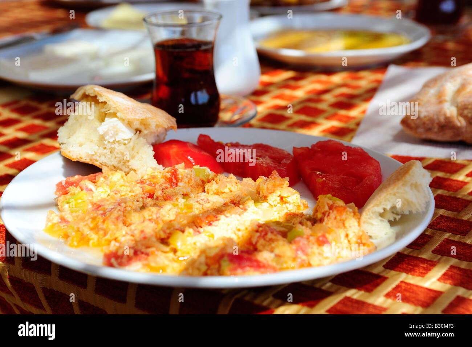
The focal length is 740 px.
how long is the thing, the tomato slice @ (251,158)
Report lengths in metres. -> Estimated 0.068 m.
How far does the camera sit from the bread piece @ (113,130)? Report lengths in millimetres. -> Roughly 479 mm from the viewpoint.
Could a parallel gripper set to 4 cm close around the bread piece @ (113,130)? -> Nope
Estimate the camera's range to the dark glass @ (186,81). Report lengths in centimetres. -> That's 53.8 cm.
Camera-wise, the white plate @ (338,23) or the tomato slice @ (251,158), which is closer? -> The tomato slice is closer.
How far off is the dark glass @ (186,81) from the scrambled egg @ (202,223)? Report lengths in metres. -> They're about 0.170 m apart.
